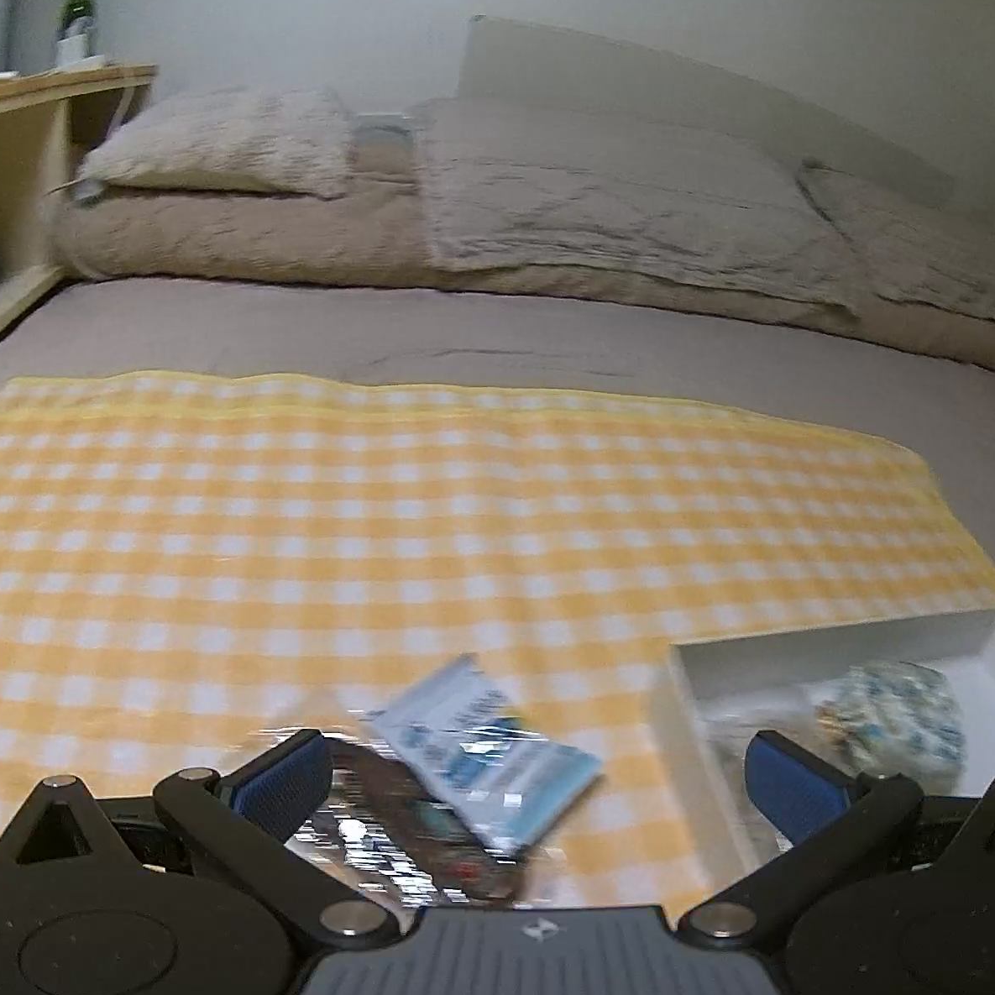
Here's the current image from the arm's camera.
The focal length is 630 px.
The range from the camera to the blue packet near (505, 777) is 28.8 centimeters.
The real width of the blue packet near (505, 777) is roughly 5.6 centimeters.
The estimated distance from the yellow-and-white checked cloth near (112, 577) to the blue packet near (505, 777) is 27.2 centimeters.
